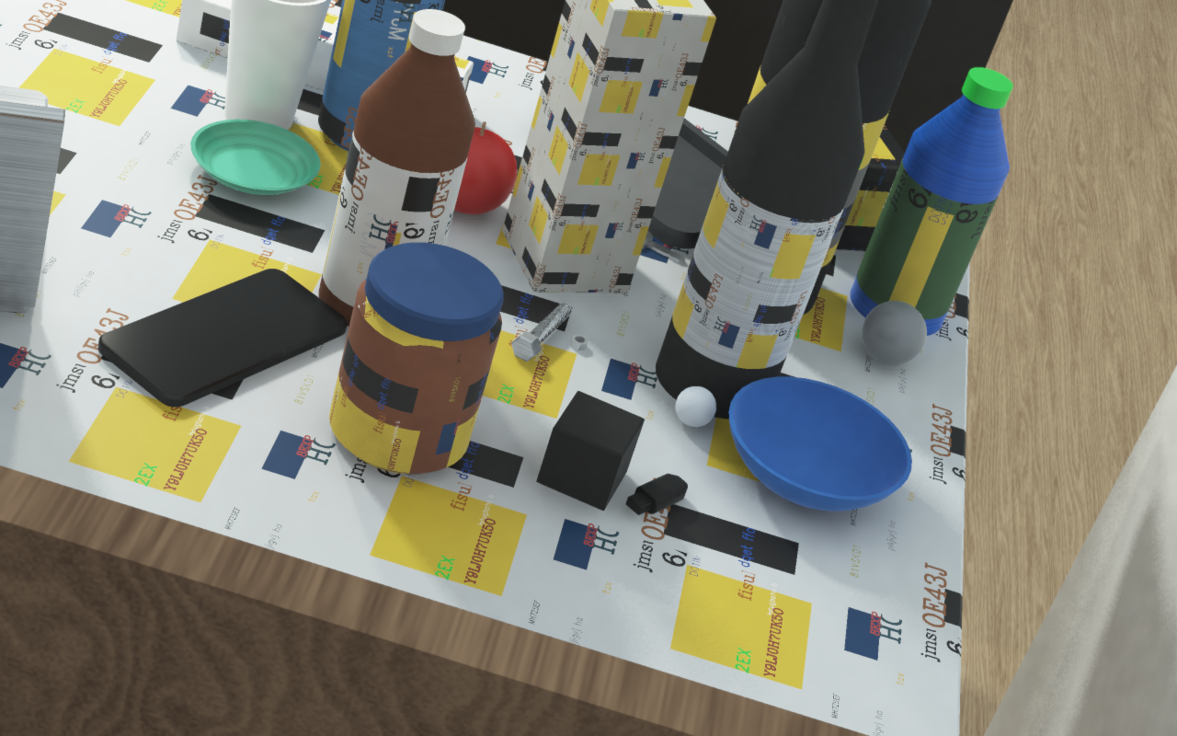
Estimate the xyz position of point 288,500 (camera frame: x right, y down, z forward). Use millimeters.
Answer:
(-163, 72, 1124)

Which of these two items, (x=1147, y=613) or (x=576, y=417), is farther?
(x=1147, y=613)

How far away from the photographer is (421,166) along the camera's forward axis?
1.198m

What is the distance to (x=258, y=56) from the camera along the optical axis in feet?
4.515

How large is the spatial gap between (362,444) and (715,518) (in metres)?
0.212

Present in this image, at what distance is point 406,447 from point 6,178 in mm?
258

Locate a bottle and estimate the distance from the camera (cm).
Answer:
[402, 158], 119.4 cm

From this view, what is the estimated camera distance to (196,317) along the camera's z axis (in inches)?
48.00

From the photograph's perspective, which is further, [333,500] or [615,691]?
[333,500]

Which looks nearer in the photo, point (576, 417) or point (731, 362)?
point (576, 417)

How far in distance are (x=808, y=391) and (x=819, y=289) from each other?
0.471ft

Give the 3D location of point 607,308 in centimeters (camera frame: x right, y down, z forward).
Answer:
(1.2, -3.9, 135.3)

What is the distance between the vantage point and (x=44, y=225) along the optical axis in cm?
110.0

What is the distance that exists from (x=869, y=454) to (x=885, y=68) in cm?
24.0

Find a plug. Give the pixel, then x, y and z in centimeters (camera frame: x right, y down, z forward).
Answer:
(657, 494), at (4.0, 7.3, 119.1)

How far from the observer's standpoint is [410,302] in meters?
1.107

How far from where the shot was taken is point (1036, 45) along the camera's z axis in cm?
352.3

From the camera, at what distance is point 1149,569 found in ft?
5.191

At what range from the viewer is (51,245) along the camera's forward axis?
1255 mm
